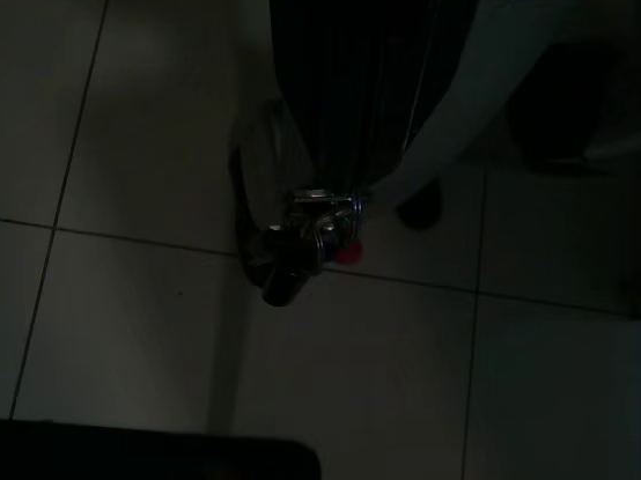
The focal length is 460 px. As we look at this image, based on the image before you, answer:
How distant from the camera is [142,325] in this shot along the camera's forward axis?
1.865 feet

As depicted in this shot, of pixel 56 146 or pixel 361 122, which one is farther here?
pixel 56 146

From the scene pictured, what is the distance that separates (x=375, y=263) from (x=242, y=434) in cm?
28.3

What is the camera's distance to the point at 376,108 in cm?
7.9

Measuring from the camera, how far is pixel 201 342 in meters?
0.582

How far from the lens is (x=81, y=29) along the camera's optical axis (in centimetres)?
58.9

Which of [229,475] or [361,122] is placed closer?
[361,122]

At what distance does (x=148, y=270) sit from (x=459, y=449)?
1.612 ft

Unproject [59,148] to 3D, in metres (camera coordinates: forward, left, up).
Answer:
(0.571, 0.329, 0.115)

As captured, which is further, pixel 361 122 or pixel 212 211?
pixel 212 211

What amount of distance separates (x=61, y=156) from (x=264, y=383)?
0.386 metres

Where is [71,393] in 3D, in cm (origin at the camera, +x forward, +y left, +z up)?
(54.4, 29.9, -18.4)

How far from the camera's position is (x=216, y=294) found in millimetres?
592

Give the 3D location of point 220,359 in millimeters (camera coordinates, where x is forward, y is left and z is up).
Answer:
(585, 128, -152)

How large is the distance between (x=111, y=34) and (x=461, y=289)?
591 mm

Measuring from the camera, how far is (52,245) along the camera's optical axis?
55.7 cm

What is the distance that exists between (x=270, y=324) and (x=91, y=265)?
0.768ft

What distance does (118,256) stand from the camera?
57.1 cm

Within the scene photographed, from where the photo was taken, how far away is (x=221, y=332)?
0.588m

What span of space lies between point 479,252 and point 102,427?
551 mm

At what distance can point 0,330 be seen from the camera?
1.754 feet
